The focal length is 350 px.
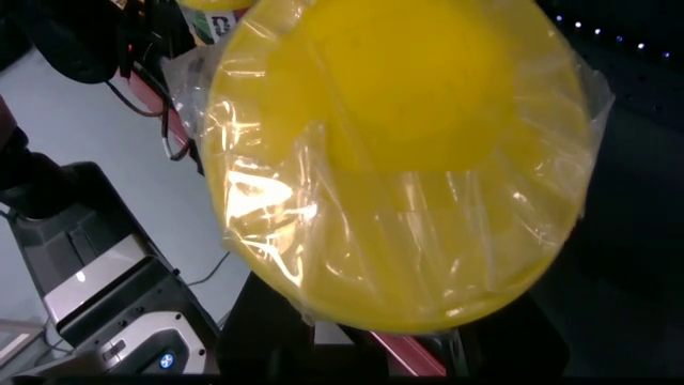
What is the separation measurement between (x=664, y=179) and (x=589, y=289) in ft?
0.404

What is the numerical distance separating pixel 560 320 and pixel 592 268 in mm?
49

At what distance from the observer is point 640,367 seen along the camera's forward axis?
23.5cm

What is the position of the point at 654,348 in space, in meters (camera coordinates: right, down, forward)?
(0.213, 0.107, 0.239)

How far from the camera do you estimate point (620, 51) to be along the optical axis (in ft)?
1.005

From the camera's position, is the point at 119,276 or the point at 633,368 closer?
the point at 633,368

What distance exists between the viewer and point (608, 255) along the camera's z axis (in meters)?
0.271

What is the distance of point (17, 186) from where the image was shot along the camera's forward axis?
1.618 feet

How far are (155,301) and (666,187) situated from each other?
596mm

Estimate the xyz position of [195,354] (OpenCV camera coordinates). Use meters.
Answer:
(-0.190, 0.211, 0.452)

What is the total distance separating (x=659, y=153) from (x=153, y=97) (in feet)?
1.880

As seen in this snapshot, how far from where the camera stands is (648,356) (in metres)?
0.237

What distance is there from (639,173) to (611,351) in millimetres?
154

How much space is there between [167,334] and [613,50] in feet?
1.945

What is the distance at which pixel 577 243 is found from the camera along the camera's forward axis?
0.919 feet

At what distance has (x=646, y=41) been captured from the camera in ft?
0.960

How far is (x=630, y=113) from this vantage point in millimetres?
327

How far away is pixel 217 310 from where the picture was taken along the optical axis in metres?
1.224

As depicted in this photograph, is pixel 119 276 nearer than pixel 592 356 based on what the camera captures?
No

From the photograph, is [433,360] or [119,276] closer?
[433,360]

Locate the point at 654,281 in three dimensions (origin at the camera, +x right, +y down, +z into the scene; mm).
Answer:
(231, 66, 257)
